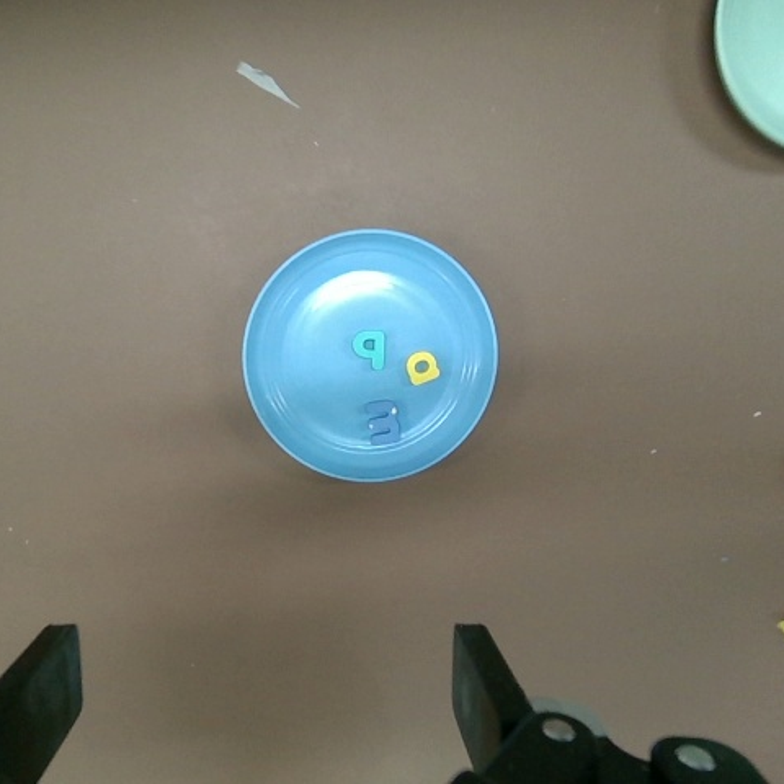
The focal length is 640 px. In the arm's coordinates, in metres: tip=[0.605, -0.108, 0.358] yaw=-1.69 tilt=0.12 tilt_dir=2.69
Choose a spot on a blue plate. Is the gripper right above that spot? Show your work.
Blue plate: pixel (371, 342)
Where the gripper would land: (314, 386)
Error right in the picture ≈ 0.046 m
Error up in the picture ≈ 0.035 m
Picture right, in the arm's axes = (cos(yaw), sin(yaw)) = (cos(-1.69), sin(-1.69)) = (-0.119, -0.993)
Picture up, in the arm's axes = (-sin(yaw), cos(yaw)) = (0.993, -0.119)
Move = error right × picture right + error up × picture up = 0.046 × (-0.119, -0.993) + 0.035 × (0.993, -0.119) = (0.029, -0.050) m
Target = tip + move = (0.605, -0.108) + (0.029, -0.050) = (0.634, -0.158) m
Distance to move = √(0.029² + (-0.050)²) = 0.058 m
Lined up (within 0.02 m)? 0.058 ≥ 0.02, so no
